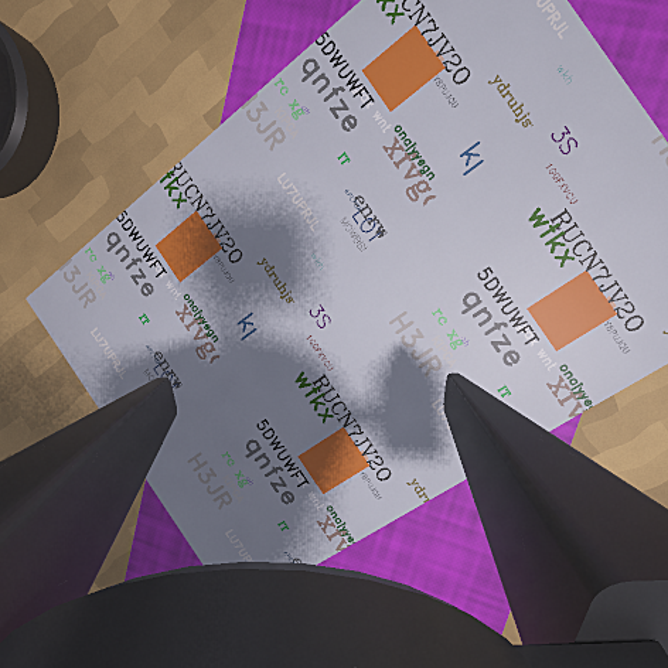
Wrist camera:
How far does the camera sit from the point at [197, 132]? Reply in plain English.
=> Somewhere near 8.1 in.
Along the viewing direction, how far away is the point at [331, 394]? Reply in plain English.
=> That's 7.8 in.
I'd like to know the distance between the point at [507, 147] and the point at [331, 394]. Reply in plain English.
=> Estimated: 5.4 in.
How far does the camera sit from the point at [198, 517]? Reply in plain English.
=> That's 8.6 in.
